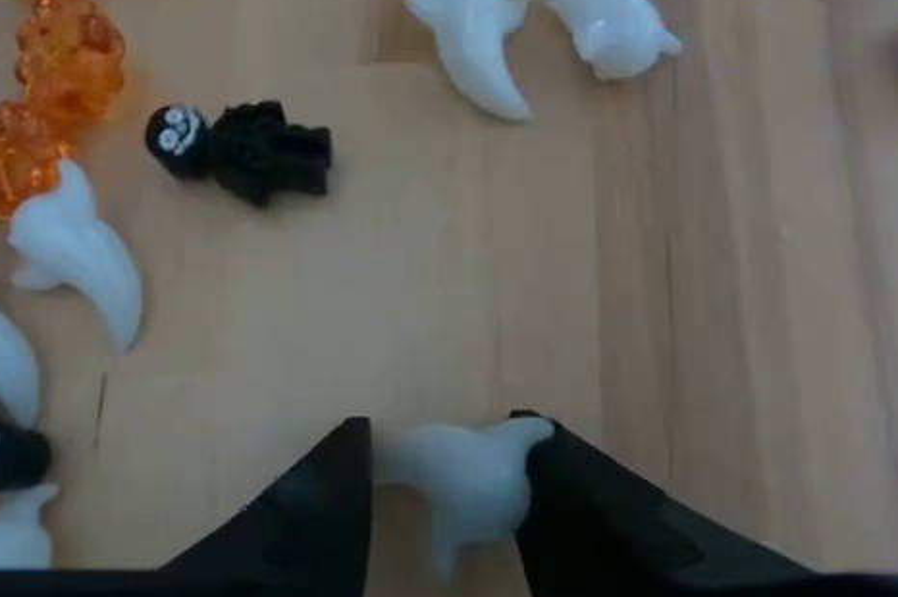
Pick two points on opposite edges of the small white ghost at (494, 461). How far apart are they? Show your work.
Real size ≈ 2.4 cm
Edges: (428, 505), (551, 424)
Size in the image = sqrt((551 - 428)^2 + (505 - 424)^2) = 147 px
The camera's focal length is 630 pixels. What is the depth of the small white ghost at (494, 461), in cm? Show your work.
Distance from the camera = focal length * real size / size in the image = 630 * 2.4 / 147 = 10.3 cm
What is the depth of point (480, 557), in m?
0.106
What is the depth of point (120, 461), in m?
0.113
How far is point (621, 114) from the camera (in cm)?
12.5
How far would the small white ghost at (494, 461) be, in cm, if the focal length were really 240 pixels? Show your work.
Distance from the camera = focal length * real size / size in the image = 240 * 2.4 / 147 = 3.9 cm
